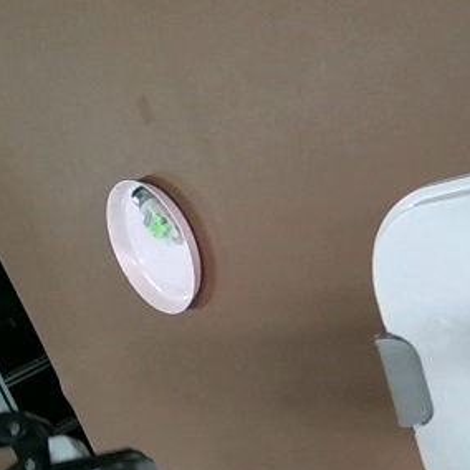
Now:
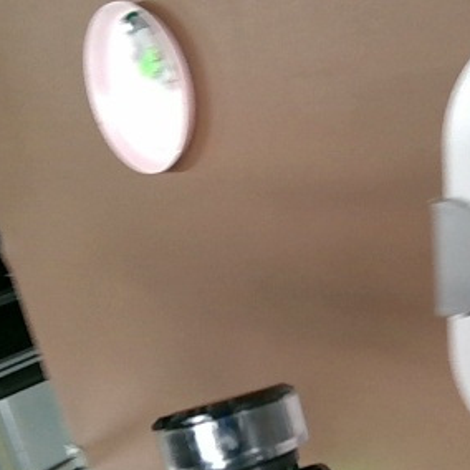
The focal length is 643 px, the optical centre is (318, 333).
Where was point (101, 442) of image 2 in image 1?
out of view
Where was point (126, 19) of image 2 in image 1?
[134, 193]
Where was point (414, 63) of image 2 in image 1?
[366, 204]
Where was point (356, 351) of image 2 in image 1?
[371, 446]
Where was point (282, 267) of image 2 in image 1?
[295, 380]
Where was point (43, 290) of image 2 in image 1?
[100, 420]
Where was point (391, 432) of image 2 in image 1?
out of view
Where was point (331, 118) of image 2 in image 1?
[311, 253]
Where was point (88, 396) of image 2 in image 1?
out of view
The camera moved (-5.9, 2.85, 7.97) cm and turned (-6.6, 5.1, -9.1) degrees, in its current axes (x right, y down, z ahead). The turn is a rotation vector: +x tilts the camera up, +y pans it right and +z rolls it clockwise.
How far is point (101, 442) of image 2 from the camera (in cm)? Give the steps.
Match in image 1: out of view, so can't triangulate
Depth by eye: about 127.0 cm
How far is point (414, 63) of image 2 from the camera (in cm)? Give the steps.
Match in image 1: (366, 204)
Lens distortion: small
Corrected for the turn = (366, 204) rotated by (6.6, -5.1, 9.1) degrees = (336, 131)
Parallax in x = 336 - 414 = -78 px
Pixels from centre = 336 - 318 = 18 px
Depth = (focal length * move right - pixels from centre * move ahead) / parallax = (643 * (-5.9) - 18 * 7.97) / (-78) = (-3793.7 - 143.46) / (-78) = -3937.16 / (-78) = 50.5 cm
